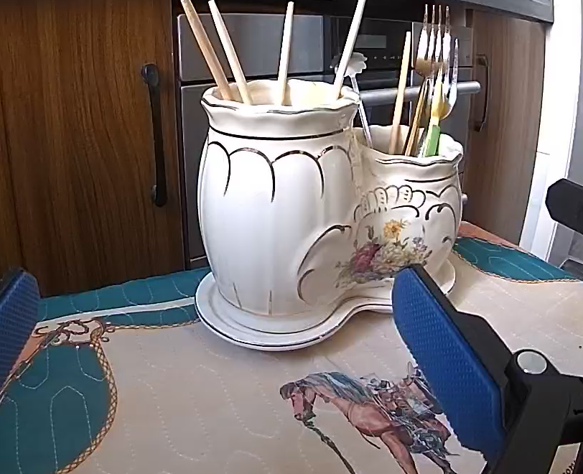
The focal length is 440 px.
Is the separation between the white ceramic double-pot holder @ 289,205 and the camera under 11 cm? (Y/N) N
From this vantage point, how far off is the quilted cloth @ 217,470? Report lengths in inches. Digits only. 7.4
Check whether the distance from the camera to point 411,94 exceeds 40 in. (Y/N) N
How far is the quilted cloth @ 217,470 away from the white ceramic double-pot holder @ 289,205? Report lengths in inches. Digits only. 5.3
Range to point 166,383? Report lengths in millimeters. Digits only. 235
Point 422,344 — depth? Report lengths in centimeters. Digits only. 10.6
